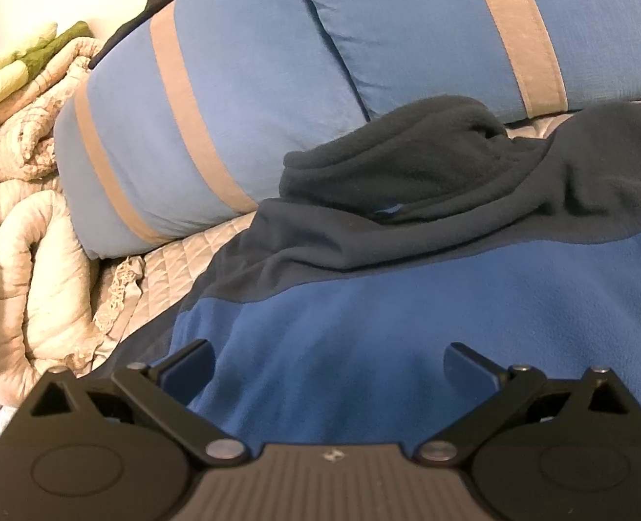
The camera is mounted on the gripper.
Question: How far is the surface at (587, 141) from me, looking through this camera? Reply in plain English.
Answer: The surface at (587, 141) lies at roughly 0.180 metres from the camera.

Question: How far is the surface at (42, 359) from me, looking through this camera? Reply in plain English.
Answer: The surface at (42, 359) lies at roughly 0.529 metres from the camera.

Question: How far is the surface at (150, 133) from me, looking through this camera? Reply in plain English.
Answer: The surface at (150, 133) lies at roughly 0.444 metres from the camera.

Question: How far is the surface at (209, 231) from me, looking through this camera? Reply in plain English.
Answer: The surface at (209, 231) lies at roughly 0.535 metres from the camera.

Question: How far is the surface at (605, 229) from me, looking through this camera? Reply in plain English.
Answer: The surface at (605, 229) lies at roughly 0.170 metres from the camera.

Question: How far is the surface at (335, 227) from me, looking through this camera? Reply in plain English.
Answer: The surface at (335, 227) lies at roughly 0.263 metres from the camera.

